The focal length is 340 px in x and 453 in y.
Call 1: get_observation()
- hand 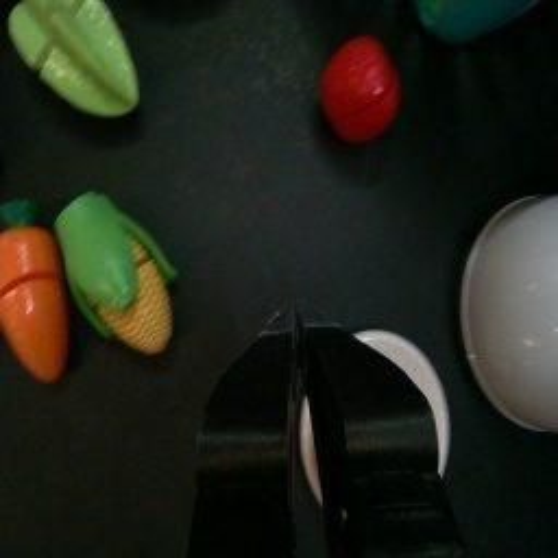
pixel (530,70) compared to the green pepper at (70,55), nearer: green pepper at (70,55)
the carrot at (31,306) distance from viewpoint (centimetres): 18.4
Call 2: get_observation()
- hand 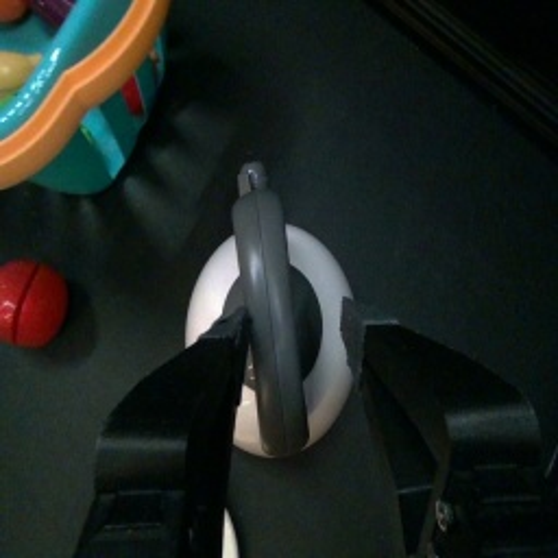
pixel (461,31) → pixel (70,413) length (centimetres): 38.6
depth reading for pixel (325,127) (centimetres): 28.3
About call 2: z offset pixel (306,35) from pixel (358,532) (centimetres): 6.5
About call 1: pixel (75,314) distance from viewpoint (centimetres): 20.8
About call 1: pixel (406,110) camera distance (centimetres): 24.5
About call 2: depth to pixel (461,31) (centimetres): 29.1
